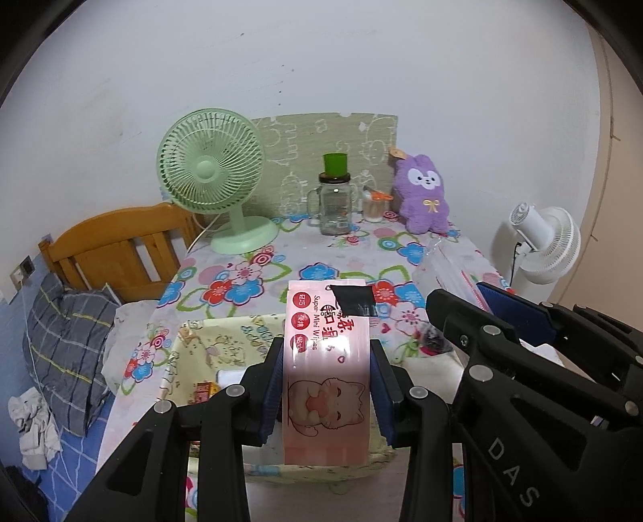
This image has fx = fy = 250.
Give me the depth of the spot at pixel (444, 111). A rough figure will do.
around 51 cm
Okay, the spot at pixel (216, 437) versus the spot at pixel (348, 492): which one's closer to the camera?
the spot at pixel (216, 437)
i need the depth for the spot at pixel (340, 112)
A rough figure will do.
around 52 cm
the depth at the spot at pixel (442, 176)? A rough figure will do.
around 63 cm
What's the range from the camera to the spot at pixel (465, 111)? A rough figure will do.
around 50 cm
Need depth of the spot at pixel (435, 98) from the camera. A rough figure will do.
around 49 cm
